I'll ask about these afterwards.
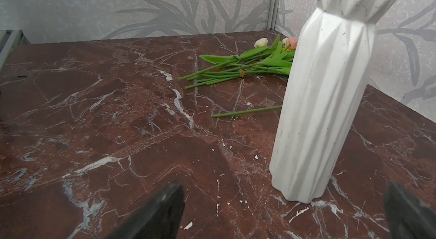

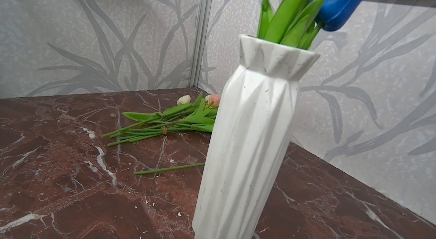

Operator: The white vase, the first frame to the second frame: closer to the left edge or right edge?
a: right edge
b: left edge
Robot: b
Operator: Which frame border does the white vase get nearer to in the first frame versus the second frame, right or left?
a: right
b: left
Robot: a
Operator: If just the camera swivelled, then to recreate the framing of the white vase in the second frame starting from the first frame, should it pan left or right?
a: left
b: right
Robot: b
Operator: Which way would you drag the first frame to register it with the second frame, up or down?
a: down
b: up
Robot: a
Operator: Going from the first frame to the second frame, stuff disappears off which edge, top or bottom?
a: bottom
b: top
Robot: a
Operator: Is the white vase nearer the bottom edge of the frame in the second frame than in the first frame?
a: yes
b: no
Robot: a
